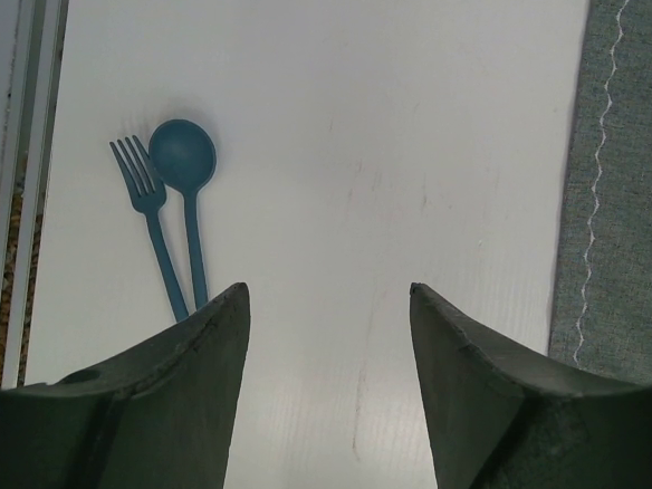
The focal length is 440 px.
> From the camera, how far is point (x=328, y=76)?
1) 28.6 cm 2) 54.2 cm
1) 28.6 cm
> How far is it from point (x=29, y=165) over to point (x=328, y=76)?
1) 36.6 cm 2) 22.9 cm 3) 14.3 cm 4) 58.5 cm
2) 22.9 cm
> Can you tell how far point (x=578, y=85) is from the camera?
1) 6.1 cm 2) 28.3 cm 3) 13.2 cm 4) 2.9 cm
2) 28.3 cm
